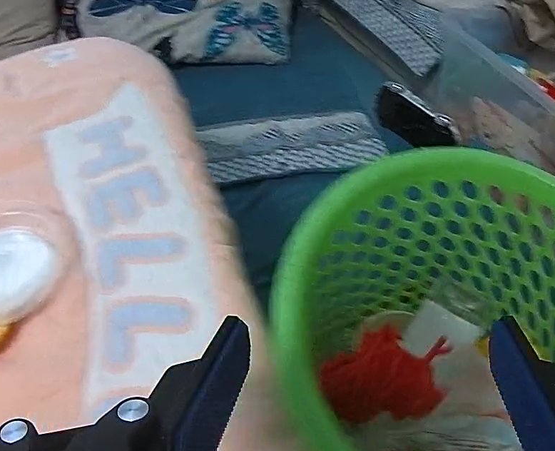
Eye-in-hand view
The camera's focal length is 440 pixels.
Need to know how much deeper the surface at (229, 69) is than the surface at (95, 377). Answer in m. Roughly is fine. The difference in camera distance, the surface at (229, 69) minus the surface at (95, 377), is 0.73 m.
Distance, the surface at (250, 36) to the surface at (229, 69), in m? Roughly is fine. The distance of the surface at (250, 36) from the surface at (229, 69) is about 0.09 m.
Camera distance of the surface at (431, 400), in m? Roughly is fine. The photo places the surface at (431, 400) at a depth of 0.24 m.
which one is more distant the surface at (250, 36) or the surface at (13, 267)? Depth comparison of the surface at (250, 36) and the surface at (13, 267): the farther is the surface at (250, 36).
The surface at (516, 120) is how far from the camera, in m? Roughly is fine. The distance between the lens and the surface at (516, 120) is 0.56 m.
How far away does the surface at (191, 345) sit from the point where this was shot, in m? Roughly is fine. Relative to the camera, the surface at (191, 345) sits at a depth of 0.22 m.
